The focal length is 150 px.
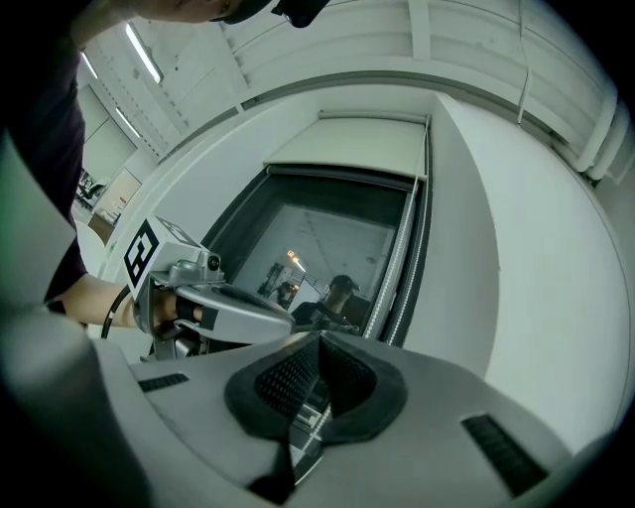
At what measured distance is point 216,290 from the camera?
0.145 metres

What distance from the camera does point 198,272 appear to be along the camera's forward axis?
13.7 cm

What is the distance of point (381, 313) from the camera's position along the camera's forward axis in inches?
13.31

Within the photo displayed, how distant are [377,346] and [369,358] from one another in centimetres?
1.4

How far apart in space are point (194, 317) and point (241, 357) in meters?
0.091

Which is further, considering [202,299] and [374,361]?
[202,299]

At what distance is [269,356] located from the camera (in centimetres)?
6.6

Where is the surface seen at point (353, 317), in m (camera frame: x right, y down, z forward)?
(0.091, 0.167, 0.371)

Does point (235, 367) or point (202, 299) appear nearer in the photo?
point (235, 367)

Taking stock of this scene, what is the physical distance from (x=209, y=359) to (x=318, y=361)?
0.074 meters

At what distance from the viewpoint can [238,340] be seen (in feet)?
0.367

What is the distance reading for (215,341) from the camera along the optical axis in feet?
0.435

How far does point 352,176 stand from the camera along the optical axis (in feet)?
1.823

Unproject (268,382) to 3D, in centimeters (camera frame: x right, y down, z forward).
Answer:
(-2.3, 5.8, 5.4)

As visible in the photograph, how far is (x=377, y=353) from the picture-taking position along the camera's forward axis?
0.068 m

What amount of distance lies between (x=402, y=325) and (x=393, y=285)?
110 mm
